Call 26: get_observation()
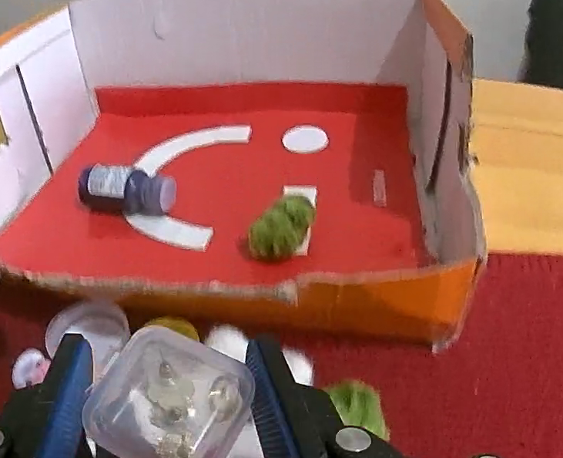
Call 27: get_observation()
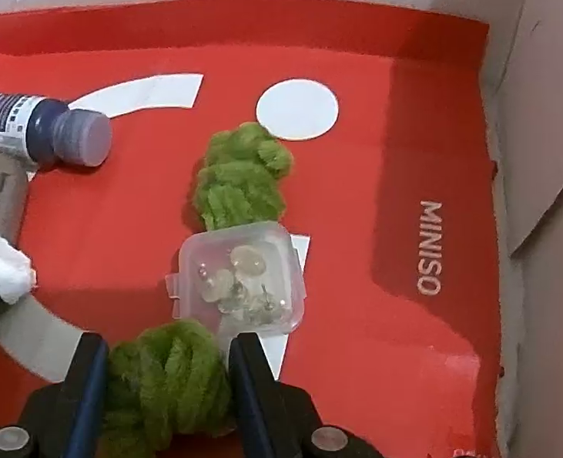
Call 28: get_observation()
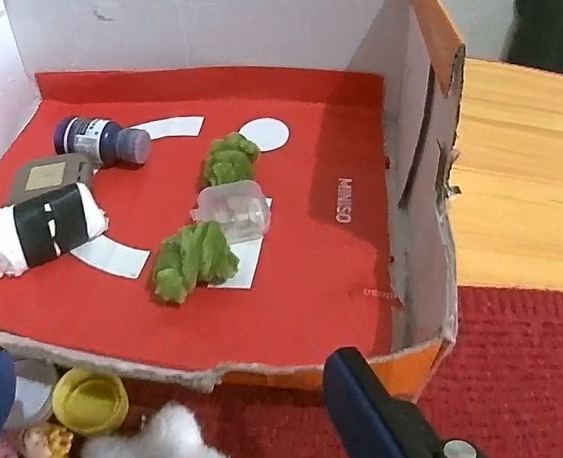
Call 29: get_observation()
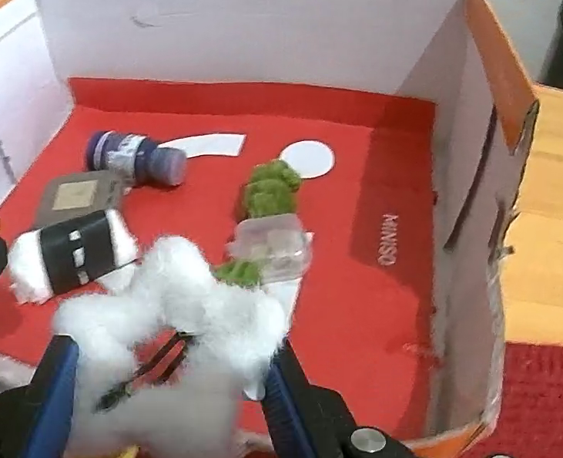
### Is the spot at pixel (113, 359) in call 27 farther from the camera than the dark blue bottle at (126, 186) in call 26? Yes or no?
No.

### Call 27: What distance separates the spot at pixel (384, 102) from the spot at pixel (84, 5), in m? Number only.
0.142

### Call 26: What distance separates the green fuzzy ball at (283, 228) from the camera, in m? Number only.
0.235

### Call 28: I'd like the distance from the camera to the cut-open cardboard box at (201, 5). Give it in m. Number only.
0.279

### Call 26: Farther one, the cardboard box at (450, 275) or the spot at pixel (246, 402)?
cardboard box at (450, 275)

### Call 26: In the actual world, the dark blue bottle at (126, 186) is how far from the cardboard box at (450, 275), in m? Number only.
0.187

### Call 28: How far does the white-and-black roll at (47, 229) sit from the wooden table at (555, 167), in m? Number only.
0.326

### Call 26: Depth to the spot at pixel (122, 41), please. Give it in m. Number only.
0.345

